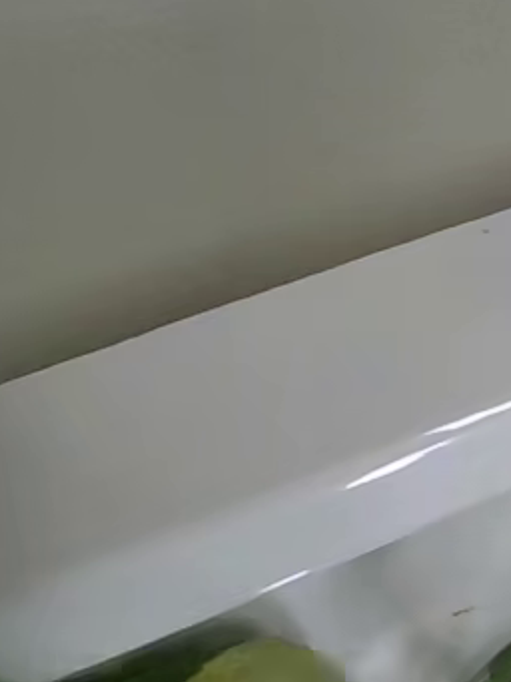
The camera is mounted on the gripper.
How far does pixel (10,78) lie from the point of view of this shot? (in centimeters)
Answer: 7.0 cm
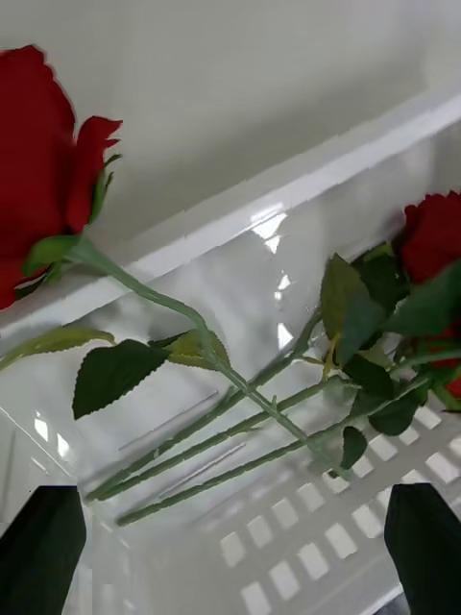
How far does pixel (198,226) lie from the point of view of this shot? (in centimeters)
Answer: 17.1 cm
